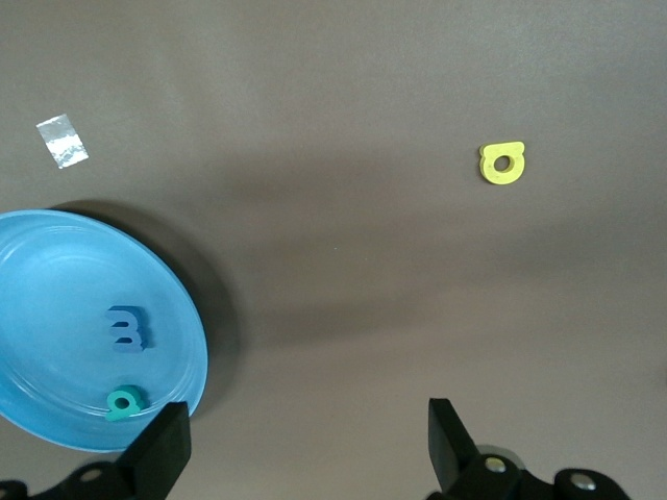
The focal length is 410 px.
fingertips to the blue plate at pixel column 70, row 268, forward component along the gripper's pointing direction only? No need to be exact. Something like 13 cm.
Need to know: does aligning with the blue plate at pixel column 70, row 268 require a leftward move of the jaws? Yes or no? yes
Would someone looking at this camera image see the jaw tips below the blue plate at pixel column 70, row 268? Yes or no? Yes.
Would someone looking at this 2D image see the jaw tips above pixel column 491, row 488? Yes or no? Yes.
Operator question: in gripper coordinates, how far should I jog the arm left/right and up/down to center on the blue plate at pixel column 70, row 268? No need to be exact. It's 18 cm left and 4 cm up.
